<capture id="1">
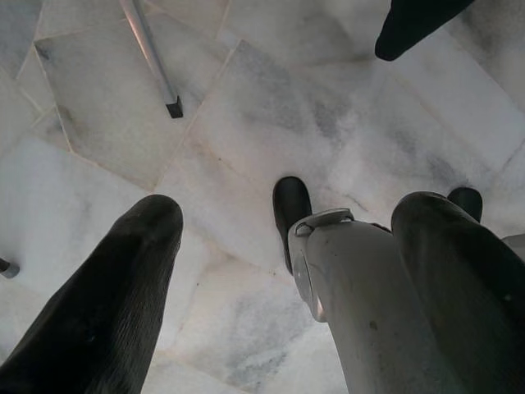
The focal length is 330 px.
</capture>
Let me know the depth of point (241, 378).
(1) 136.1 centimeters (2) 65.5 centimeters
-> (2) 65.5 centimeters
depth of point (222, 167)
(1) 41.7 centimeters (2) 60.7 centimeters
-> (2) 60.7 centimeters
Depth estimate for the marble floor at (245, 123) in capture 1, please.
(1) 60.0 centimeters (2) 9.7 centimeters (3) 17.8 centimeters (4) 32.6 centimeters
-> (1) 60.0 centimeters
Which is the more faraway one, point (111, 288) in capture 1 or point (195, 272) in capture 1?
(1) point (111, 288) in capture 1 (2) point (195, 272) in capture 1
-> (2) point (195, 272) in capture 1
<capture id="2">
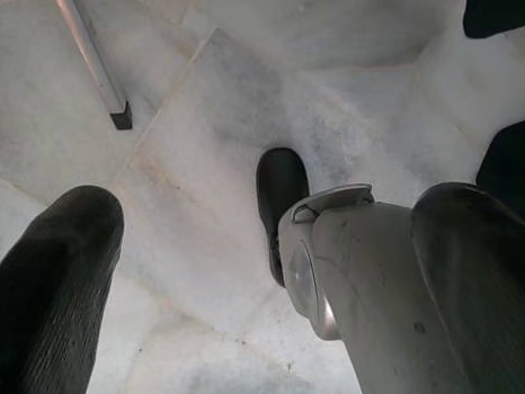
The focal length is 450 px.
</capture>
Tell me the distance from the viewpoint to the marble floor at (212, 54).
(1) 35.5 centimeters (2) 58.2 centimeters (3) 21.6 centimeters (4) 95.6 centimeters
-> (2) 58.2 centimeters
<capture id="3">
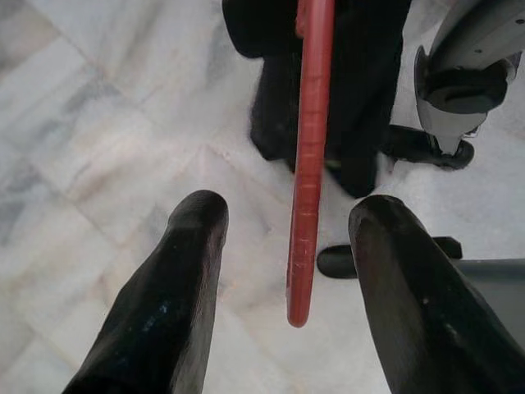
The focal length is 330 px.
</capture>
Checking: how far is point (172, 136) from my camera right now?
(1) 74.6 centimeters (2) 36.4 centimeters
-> (1) 74.6 centimeters
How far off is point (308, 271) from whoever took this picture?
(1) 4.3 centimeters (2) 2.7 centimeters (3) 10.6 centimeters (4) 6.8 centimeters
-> (3) 10.6 centimeters
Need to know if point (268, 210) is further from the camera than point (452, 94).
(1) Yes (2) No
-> (1) Yes
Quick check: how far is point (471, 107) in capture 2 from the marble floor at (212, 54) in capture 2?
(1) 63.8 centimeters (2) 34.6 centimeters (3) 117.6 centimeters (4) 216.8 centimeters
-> (2) 34.6 centimeters
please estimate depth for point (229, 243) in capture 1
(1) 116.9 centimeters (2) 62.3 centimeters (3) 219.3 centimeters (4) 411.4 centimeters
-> (2) 62.3 centimeters
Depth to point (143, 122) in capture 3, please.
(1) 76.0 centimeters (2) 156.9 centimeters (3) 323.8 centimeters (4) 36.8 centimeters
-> (1) 76.0 centimeters
